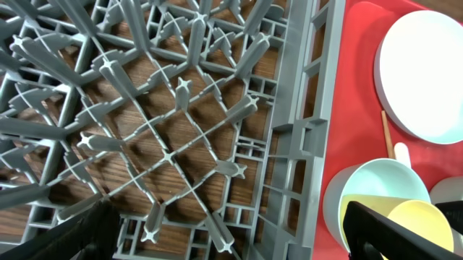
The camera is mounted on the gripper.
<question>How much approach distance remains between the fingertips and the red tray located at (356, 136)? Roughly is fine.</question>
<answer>20 cm.</answer>
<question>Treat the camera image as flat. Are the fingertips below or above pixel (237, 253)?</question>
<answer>Above.</answer>
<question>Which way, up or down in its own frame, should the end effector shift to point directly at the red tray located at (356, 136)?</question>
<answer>Down.</answer>
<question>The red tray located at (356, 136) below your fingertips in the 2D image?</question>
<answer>No.</answer>
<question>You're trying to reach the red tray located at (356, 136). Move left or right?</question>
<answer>Right.</answer>
